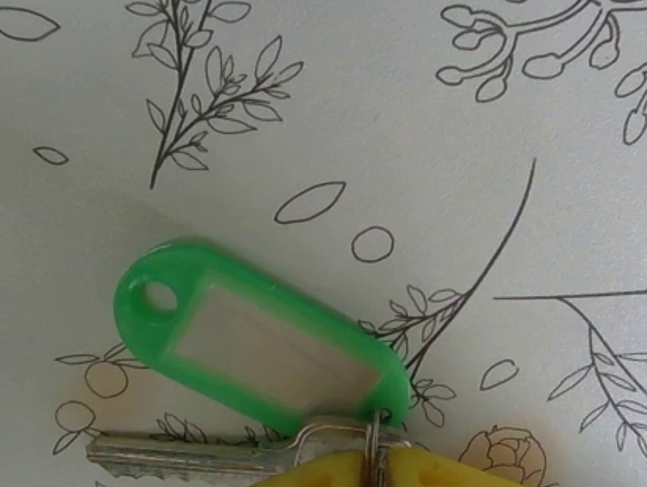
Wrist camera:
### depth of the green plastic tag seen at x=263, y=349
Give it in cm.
about 9.8 centimeters

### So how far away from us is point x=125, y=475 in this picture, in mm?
about 106 millimeters

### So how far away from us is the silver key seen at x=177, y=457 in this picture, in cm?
about 10.4 centimeters

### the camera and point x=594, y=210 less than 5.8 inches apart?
yep

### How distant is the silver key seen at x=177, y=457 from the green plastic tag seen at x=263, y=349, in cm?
about 2.5 centimeters

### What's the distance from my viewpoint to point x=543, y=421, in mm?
about 101 millimeters

